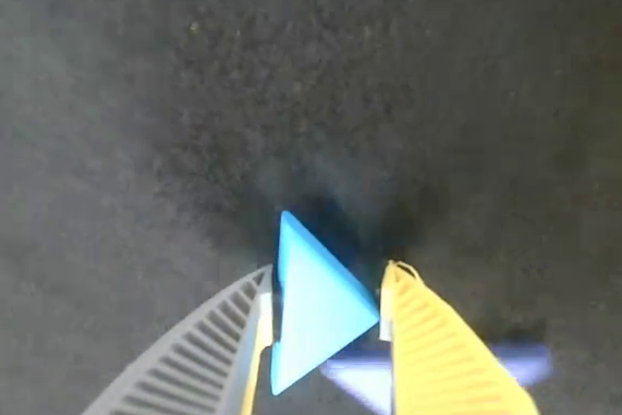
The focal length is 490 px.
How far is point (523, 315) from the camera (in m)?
0.127
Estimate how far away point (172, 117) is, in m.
0.099
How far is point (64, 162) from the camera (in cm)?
10.4
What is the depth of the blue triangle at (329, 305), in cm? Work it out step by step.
Actual size ≈ 2.1 cm
Edge pixels: (282, 302), (375, 308)
Size in pixels = sqrt((375 - 282)^2 + (308 - 302)^2) = 93 px
Distance from the camera = focal length * actual size / size in pixels = 490 * 2.1 / 93 = 11.1 cm
